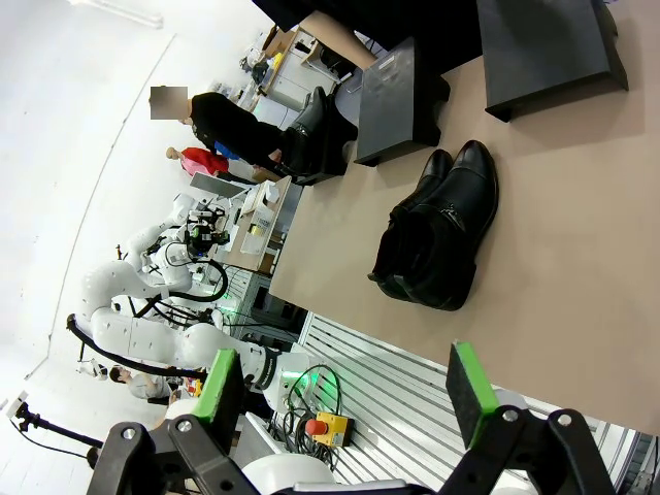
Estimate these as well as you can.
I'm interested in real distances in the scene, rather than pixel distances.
The segment joining pixel [98, 317] and pixel [305, 60] has a length of 384 cm.
Seen from the camera, pixel [373, 475] lies at a depth of 70 cm.
As the crow flies, pixel [380, 279] to pixel [601, 112] is 39 cm.
Seen from the camera, pixel [48, 255] lies at a depth of 381 cm.
From the lens, pixel [601, 112] is about 37 cm away.
Pixel [380, 279] is at a depth of 54 cm.
